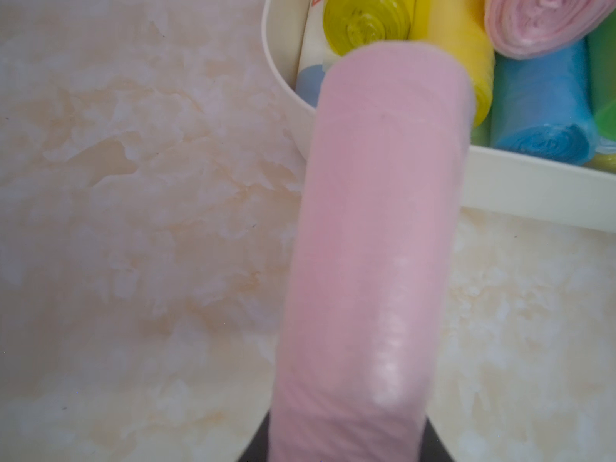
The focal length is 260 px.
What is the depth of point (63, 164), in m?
0.17
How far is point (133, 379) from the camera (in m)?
0.15
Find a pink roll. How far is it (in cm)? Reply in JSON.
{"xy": [395, 106], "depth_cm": 6.8}
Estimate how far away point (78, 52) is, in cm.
18.6
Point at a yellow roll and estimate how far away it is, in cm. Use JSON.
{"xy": [359, 23], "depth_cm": 12.5}
